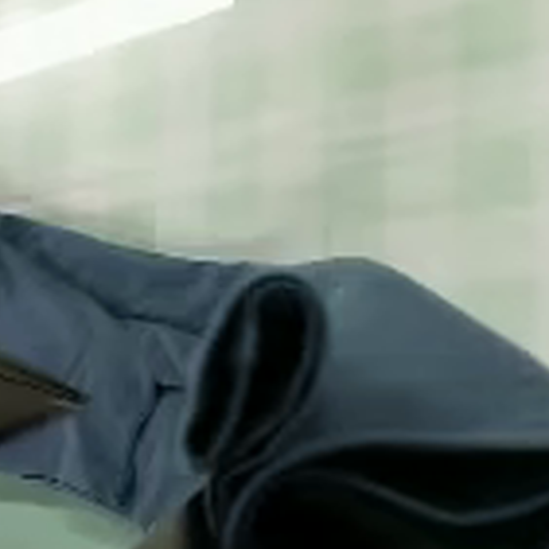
* **estimated depth of the point at (297, 99):** 0.537 m.
* **viewer distance to the point at (60, 523):** 0.566 m.
* **closer one (the point at (434, 52), the point at (13, 126)):** The point at (434, 52).
* **the point at (484, 177) distance to camera:** 0.476 m.
